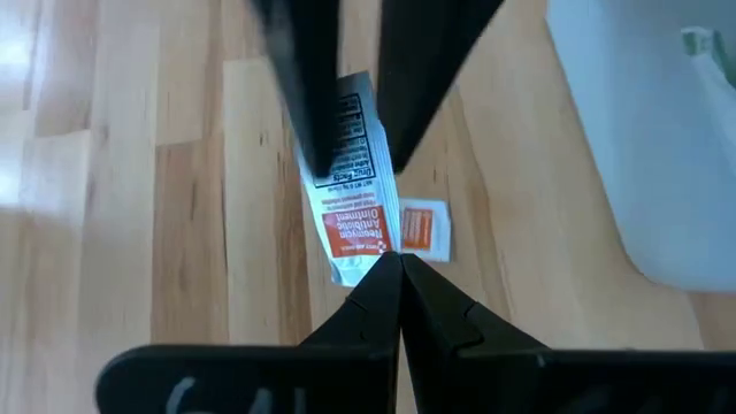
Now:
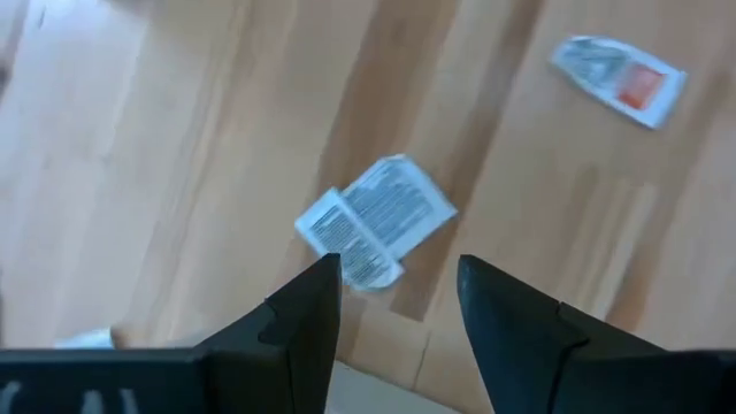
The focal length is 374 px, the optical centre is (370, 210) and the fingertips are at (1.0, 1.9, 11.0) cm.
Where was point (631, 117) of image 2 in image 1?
[427, 258]
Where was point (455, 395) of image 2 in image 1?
out of view
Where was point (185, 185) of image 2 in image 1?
out of view
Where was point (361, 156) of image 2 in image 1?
out of view
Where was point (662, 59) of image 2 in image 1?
[423, 197]
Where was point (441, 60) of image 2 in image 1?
[230, 291]
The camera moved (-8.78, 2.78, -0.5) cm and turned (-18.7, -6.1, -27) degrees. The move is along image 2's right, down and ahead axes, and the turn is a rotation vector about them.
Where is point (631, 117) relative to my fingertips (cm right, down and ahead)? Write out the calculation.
Match in image 1: (427, 258)
Lens distortion: small
Corrected for the turn = (427, 258) rotated by (18.7, 6.1, 27) degrees = (467, 170)
Parallax in x = 467 - 631 = -164 px
Pixels from centre = 467 - 370 = 97 px
Depth = (focal length * move right - pixels from centre * move ahead) / parallax = (374 * (-8.78) - 97 * (-0.5)) / (-164) = (-3283.72 - (-48.5)) / (-164) = -3235.22 / (-164) = 19.7 cm
Right of the camera ≈ 14.0 cm
Down from the camera ≈ -5.0 cm
From the fingertips = (right, down, depth) - fingertips = (14.0, -5.0, 19.7) - (1.0, 1.9, 11.0) = (13.0, -6.9, 8.7) cm
Would closing now pinch that exact spot? no
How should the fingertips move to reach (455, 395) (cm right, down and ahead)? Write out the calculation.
Match in image 1: out of view, so can't triangulate
Estimated depth ≈ 20.8 cm
Right of the camera = (x - centre x) * depth / focal length = (455 - 370) * 20.8 / 374 = 4.7 cm
Down from the camera = (y - centre y) * depth / focal length = (395 - 210) * 20.8 / 374 = 10.3 cm
From the fingertips = (right, down, depth) - fingertips = (4.7, 10.3, 20.8) - (1.0, 1.9, 11.0) = (3.7, 8.4, 9.8) cm
Would closing now pinch that exact spot? no
